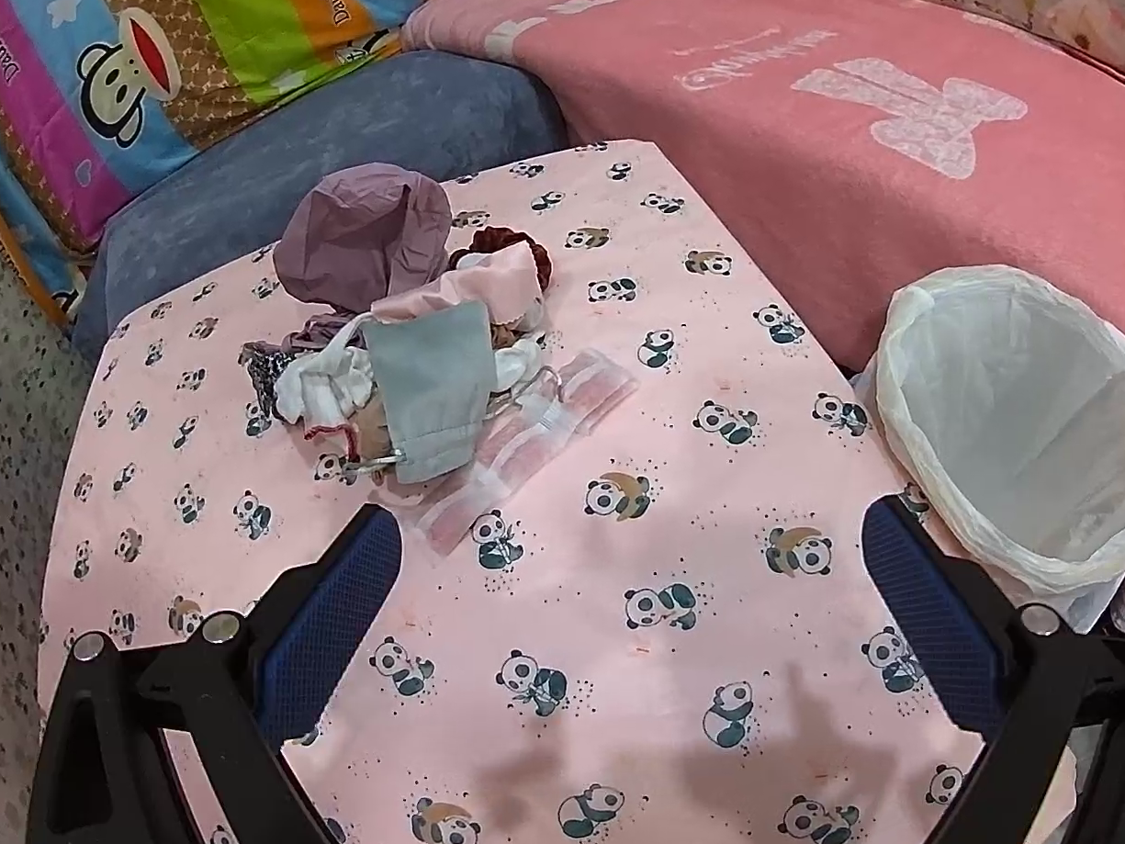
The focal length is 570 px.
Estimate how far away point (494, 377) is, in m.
0.325
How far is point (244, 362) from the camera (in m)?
0.390
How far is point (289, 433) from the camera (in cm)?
33.9
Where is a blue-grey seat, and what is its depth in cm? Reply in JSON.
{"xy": [438, 115], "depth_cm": 71.0}
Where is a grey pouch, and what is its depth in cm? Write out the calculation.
Pixel: (433, 367)
Edges: (423, 315), (455, 468)
Size in pixels = √((455 - 423)² + (468 - 315)²) = 156 px
True size ≈ 8.7 cm
Distance from the camera = focal length · true size / size in pixels = 570 · 8.7 / 156 = 31.8 cm
